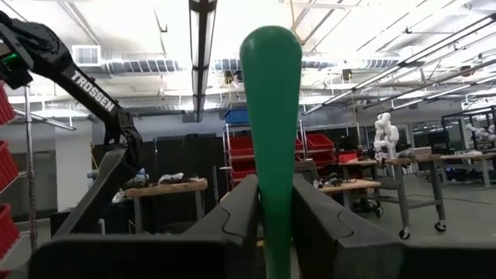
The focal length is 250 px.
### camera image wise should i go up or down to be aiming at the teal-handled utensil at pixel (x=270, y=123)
up

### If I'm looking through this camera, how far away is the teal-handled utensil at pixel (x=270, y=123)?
approximately 73mm

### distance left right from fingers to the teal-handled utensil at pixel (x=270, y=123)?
left: 4mm

